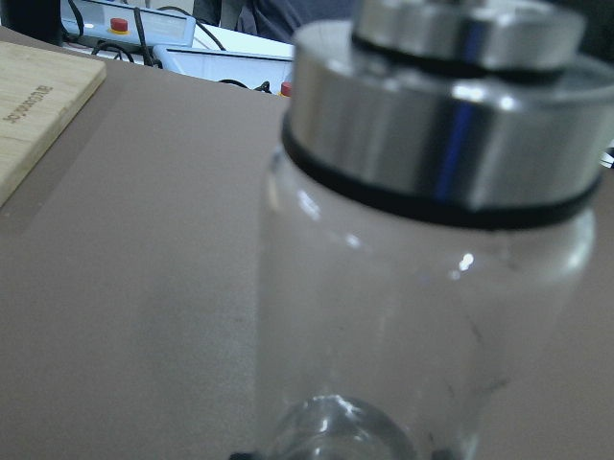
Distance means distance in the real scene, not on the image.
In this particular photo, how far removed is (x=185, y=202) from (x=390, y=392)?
0.179m

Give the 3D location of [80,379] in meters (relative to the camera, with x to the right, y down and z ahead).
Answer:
(-0.095, 0.063, 0.184)

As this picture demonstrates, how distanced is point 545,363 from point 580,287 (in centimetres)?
10.8

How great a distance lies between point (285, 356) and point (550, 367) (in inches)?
6.17

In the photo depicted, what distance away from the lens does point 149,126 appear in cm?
37.7

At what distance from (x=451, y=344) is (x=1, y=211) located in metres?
0.267

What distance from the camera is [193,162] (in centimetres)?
34.7

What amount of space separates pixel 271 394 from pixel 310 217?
0.488 ft

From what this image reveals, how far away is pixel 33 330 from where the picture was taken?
0.647ft

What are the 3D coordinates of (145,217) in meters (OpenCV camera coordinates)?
(-0.103, -0.007, 0.279)

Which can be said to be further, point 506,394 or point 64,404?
point 506,394

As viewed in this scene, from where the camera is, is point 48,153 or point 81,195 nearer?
point 81,195

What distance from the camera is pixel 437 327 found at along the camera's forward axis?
0.855 feet

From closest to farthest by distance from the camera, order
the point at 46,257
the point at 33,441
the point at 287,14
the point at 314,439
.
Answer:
the point at 33,441 < the point at 314,439 < the point at 46,257 < the point at 287,14

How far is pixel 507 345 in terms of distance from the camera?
265mm

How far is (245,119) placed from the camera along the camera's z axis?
0.436 metres

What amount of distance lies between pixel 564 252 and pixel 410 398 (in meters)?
0.234

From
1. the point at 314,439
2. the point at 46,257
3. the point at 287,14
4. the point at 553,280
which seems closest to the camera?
the point at 314,439

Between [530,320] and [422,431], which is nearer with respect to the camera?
[422,431]

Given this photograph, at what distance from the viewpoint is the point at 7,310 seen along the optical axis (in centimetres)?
20.2

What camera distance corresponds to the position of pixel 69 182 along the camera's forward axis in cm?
28.8

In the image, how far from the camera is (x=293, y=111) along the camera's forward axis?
17.64 inches

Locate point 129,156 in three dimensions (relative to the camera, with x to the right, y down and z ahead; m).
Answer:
(-0.133, -0.054, 0.331)
